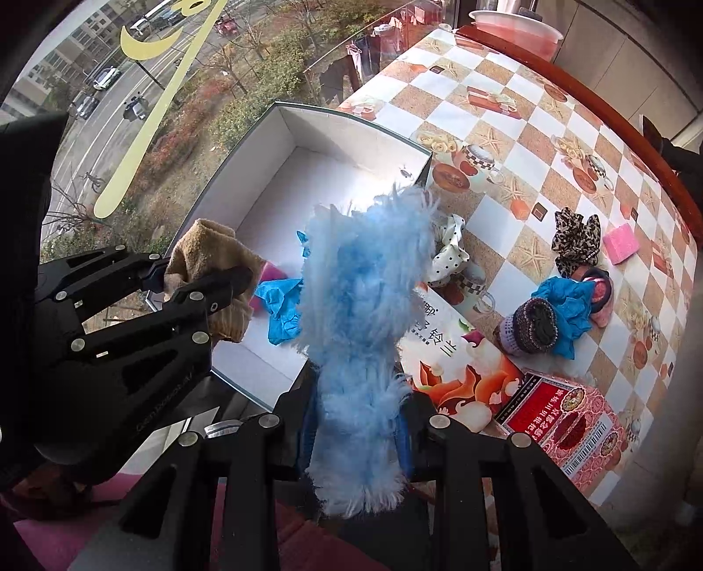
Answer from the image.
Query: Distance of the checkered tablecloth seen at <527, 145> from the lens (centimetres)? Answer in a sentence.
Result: From where the picture was taken, the checkered tablecloth seen at <527, 145> is about 30.0 cm away.
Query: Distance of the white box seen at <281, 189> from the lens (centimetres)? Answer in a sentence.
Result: From where the picture was taken, the white box seen at <281, 189> is about 33.8 cm away.
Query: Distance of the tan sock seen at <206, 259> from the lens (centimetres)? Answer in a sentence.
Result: From where the picture was taken, the tan sock seen at <206, 259> is about 12.7 cm away.
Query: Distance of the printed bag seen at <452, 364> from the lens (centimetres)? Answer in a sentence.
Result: From where the picture was taken, the printed bag seen at <452, 364> is about 22.8 cm away.
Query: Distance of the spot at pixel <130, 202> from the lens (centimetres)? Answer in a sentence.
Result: From where the picture was taken, the spot at pixel <130, 202> is about 168.5 cm away.
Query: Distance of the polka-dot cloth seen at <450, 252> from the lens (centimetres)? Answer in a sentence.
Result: From where the picture was taken, the polka-dot cloth seen at <450, 252> is about 24.5 cm away.
